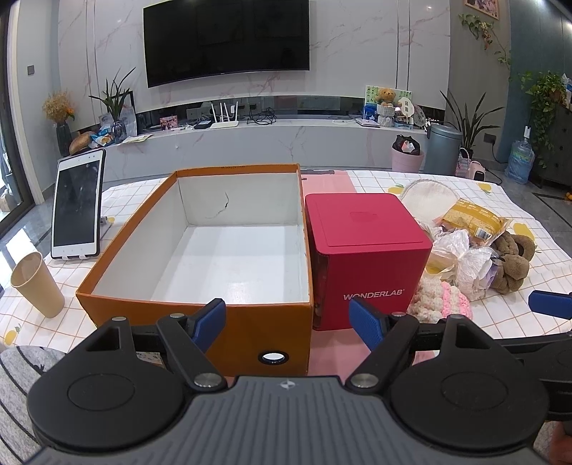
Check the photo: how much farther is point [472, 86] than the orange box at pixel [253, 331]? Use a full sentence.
Depth-wise, point [472, 86] exceeds the orange box at pixel [253, 331] by 1.30 meters.
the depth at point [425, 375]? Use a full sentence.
The distance from the camera to point [425, 375] is 0.06 meters.
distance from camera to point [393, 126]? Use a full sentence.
Along the camera's viewing axis, point [393, 126] is 1.70 meters out.
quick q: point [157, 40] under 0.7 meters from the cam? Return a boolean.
False
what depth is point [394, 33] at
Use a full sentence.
From the lens, point [394, 33] is about 1.38 meters away.
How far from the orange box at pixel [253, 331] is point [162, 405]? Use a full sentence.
The direct distance between point [162, 405] and the orange box at pixel [253, 331] works out to 0.16 meters.
